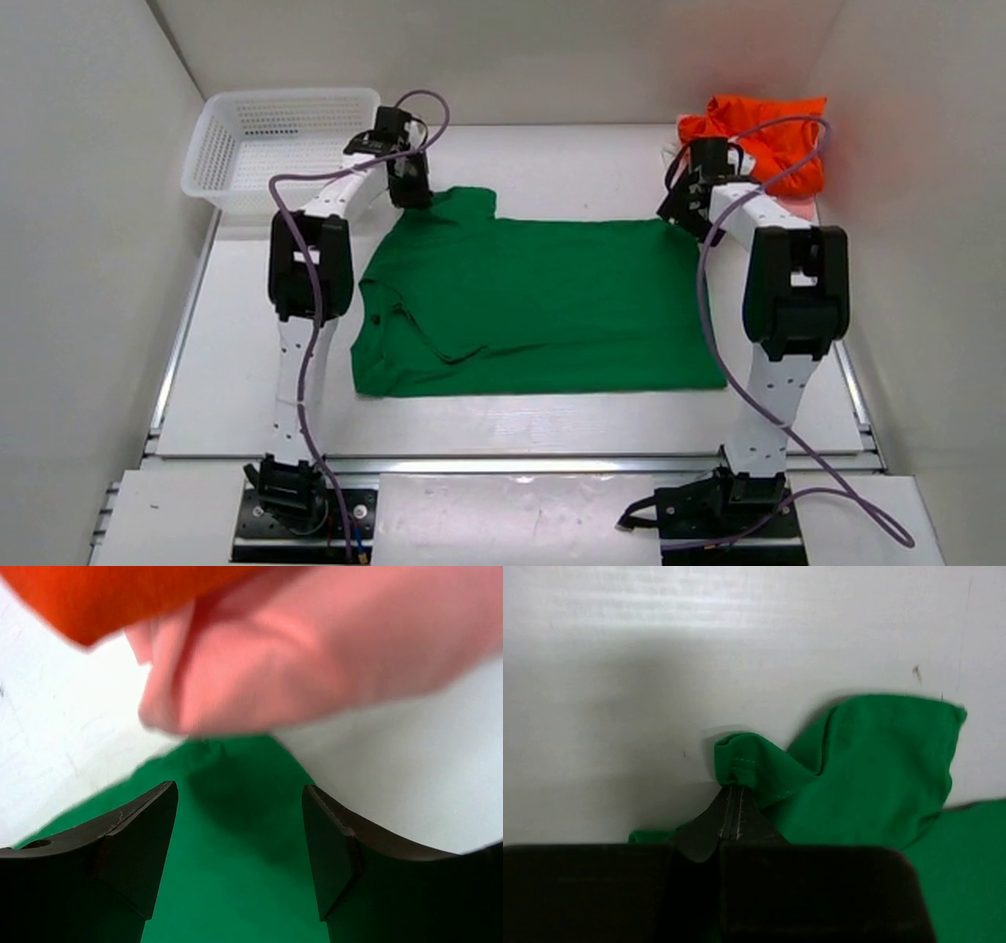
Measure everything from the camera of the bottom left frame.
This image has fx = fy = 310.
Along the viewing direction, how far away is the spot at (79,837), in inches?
3.2 inches.

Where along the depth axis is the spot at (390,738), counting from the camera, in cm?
16.1 centimetres.

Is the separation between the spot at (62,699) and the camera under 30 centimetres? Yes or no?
Yes.

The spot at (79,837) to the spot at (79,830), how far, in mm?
8 millimetres.

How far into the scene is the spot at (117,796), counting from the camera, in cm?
19.4 centimetres.

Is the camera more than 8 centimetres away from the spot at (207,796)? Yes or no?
Yes.

